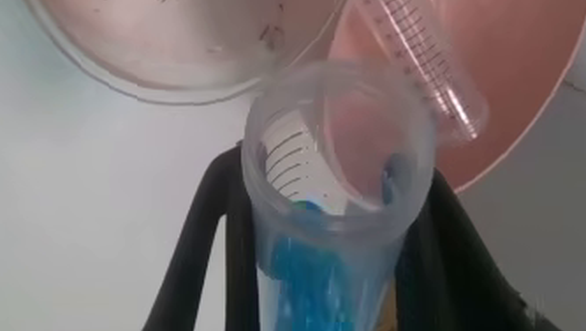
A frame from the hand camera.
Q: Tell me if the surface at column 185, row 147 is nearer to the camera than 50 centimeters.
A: yep
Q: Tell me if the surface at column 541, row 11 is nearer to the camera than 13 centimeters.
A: nope
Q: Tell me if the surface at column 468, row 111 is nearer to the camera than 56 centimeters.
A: yep
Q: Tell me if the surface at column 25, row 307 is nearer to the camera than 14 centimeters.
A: nope
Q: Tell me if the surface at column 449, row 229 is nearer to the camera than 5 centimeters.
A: nope
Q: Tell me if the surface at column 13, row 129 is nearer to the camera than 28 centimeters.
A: yep
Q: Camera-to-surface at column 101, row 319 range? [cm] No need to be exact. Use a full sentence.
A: The z-distance from the camera to the surface at column 101, row 319 is 29 centimeters.
